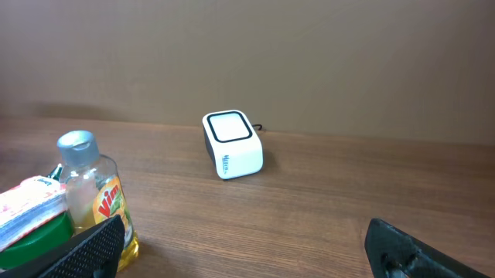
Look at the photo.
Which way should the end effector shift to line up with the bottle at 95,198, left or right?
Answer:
Left.
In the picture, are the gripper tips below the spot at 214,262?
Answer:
No.
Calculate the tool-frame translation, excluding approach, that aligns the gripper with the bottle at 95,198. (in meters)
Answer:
0.149 meters to the left, 0.085 meters down.
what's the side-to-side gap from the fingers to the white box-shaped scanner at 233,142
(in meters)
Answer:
0.023 meters to the left.
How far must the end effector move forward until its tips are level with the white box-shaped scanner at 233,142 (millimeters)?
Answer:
330 millimeters.
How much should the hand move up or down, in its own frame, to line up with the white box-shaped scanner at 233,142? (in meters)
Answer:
0.120 meters down.
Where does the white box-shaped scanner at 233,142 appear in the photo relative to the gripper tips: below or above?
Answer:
Above.
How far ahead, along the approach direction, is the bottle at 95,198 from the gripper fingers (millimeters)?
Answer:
127 millimeters.
